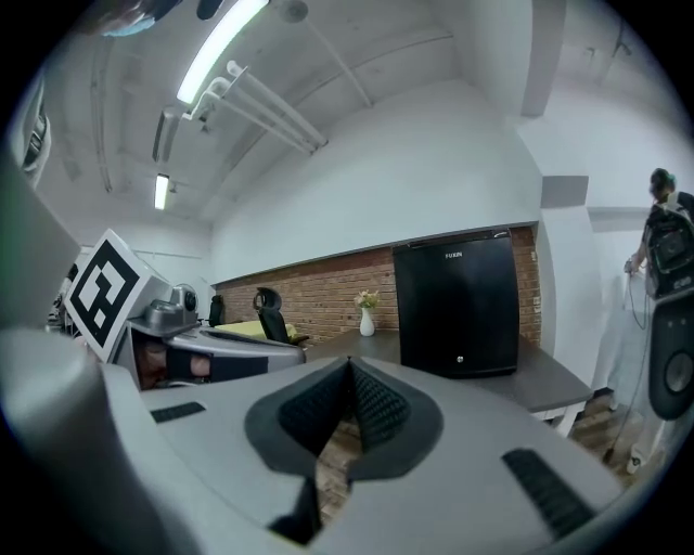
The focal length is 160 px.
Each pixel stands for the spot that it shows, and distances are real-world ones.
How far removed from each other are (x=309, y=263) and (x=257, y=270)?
0.977 m

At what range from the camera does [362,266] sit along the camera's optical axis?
149.5 cm

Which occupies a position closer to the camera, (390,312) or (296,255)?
(390,312)

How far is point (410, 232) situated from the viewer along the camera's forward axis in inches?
45.53

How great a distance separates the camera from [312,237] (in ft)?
5.447

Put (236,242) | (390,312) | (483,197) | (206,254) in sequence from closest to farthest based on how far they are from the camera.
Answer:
(483,197) → (390,312) → (236,242) → (206,254)

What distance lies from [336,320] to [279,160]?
8.351 feet

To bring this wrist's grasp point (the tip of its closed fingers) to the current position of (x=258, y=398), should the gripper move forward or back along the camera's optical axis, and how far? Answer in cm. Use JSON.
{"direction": "back", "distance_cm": 5.4}

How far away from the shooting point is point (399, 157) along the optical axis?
1.208 m

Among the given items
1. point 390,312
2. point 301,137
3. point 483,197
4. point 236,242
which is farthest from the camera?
point 236,242

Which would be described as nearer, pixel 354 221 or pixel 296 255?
pixel 354 221

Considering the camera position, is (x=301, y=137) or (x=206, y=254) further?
(x=206, y=254)

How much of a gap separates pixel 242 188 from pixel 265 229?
149.5 centimetres

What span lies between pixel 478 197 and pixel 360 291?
47.37 inches

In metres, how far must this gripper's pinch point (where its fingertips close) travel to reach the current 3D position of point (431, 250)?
0.527

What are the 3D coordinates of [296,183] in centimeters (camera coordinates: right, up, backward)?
(-67.6, 117.2, -187.1)

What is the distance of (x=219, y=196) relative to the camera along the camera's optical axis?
280.4cm

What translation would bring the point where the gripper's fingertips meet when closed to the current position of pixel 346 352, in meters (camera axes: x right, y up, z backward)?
(-0.012, -0.377, -0.757)

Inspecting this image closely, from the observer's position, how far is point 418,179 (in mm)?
1130

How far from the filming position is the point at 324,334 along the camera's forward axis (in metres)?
1.689

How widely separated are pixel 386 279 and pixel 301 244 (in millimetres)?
988

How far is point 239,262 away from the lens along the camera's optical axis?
2611mm

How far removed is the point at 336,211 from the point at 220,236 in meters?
3.527

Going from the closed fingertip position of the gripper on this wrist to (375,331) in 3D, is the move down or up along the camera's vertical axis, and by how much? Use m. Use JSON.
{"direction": "down", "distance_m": 0.407}

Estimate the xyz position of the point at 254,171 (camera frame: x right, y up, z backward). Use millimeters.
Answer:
(-1659, 1809, -2330)

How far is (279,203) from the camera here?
6.680 ft

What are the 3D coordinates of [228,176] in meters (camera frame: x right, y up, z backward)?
(-2.195, 1.802, -2.286)
